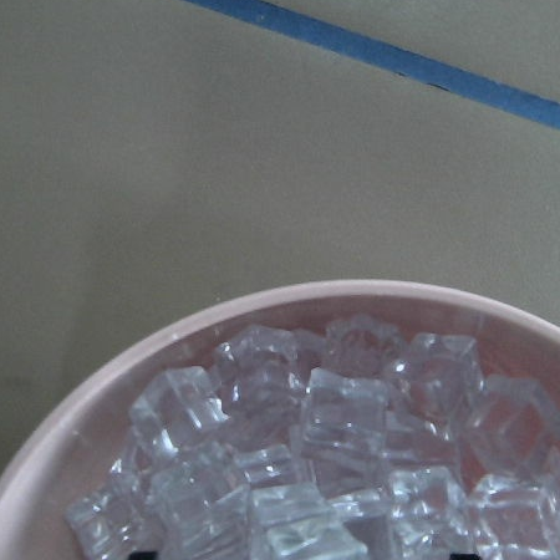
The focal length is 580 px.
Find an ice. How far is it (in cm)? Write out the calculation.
Position in the image: (513, 428)
Edge pixels: (495, 472), (537, 382)
Apparent size = sqrt((537 - 495)**2 + (472 - 382)**2) = 99 px
Real size ~ 3.1 cm
Depth = focal length * real size / apparent size = 580 * 3.1 / 99 = 18.2 cm
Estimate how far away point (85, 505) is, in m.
0.18
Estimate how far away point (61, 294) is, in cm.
23.4
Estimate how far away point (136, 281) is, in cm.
23.4
